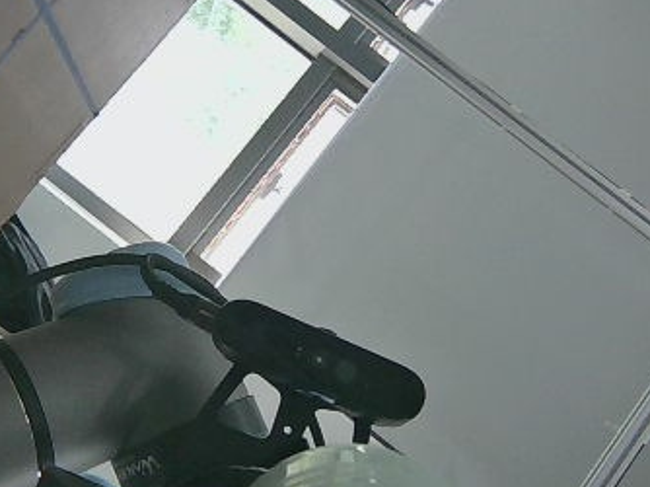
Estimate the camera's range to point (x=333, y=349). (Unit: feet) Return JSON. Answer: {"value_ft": 1.2}
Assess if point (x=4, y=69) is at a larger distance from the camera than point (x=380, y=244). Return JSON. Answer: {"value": false}
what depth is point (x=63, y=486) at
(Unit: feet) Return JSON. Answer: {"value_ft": 0.8}
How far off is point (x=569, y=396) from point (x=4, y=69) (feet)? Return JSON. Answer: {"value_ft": 6.9}
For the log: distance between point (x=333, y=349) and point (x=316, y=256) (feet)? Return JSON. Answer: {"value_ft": 7.6}
